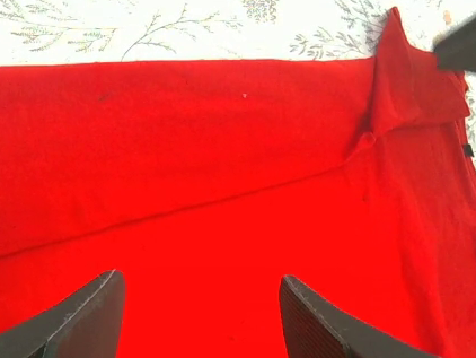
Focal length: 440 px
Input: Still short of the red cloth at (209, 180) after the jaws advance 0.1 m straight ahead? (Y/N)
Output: Y
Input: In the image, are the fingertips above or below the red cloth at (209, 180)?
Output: below
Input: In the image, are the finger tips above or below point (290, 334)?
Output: above
